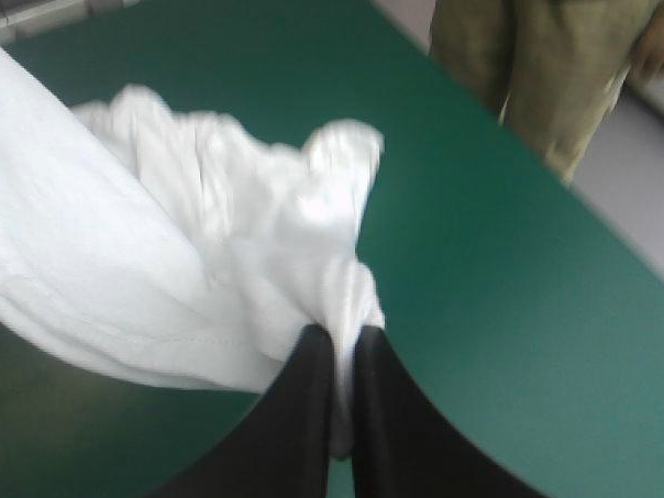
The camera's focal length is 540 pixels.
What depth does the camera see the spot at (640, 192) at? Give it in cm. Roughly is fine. 152 centimetres
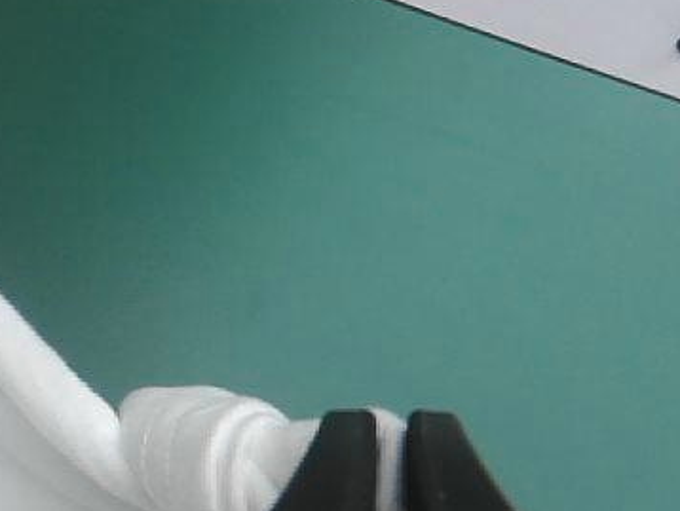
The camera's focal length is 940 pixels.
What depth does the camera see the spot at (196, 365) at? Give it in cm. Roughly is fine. 33 centimetres
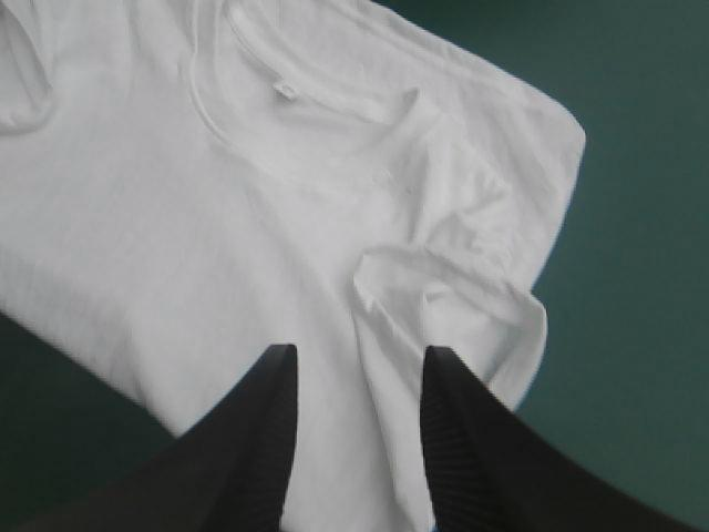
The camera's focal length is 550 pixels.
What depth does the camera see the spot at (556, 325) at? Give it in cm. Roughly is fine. 33 centimetres
